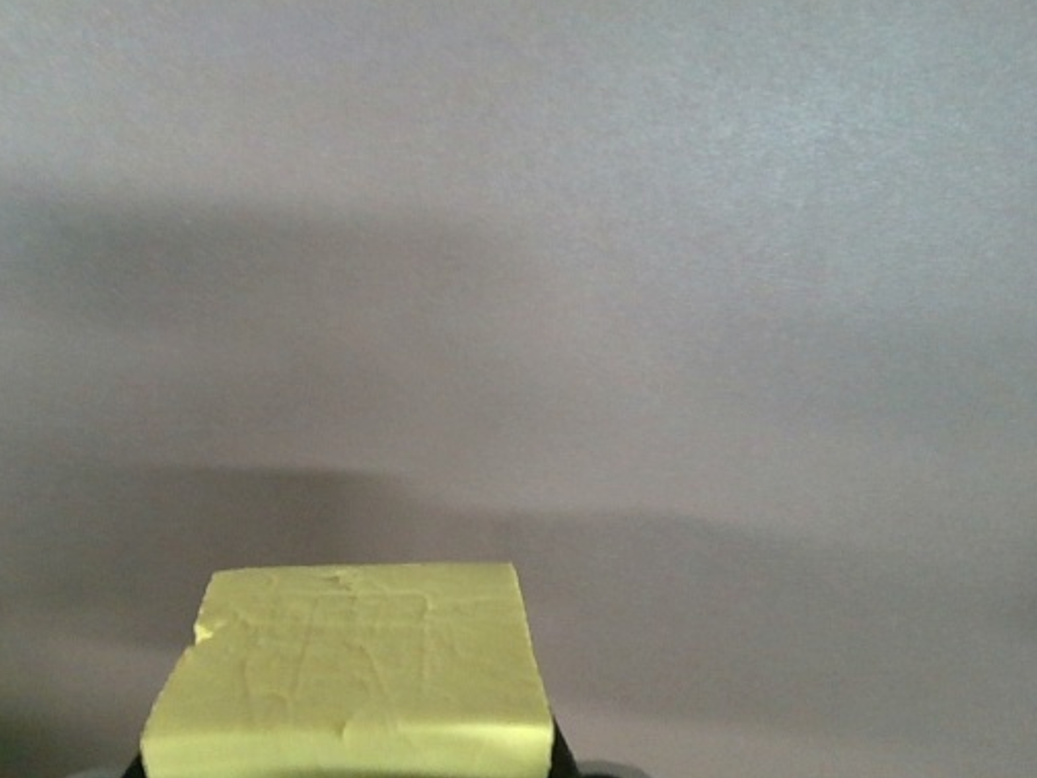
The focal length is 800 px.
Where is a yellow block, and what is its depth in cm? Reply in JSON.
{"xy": [350, 731], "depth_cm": 11.2}
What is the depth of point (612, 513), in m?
0.245
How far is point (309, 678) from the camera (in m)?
0.125
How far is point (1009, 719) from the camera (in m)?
0.255
